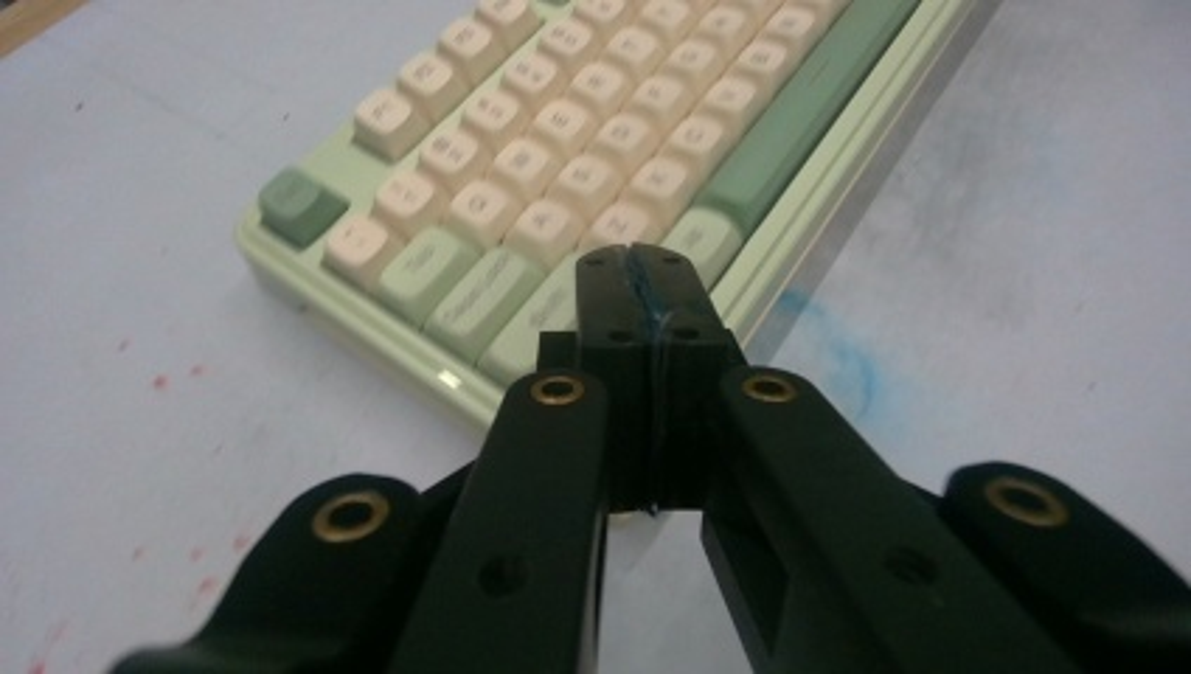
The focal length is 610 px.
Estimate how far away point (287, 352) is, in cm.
19.2
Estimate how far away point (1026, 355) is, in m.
0.161
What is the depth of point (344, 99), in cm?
24.9
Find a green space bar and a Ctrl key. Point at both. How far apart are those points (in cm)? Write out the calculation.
Green space bar: pixel (742, 189), depth: about 16.4 cm
Ctrl key: pixel (304, 206), depth: about 16.9 cm
Offset in the image plane: about 12.1 cm
Depth offset = 16.9 - 16.4 = 0.5 cm
Distance = sqrt(offset in the image plane^2 + depth offset^2) = sqrt(12.1^2 + 0.5^2) = 12.1 cm
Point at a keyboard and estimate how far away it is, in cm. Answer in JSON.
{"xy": [588, 124], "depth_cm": 18.2}
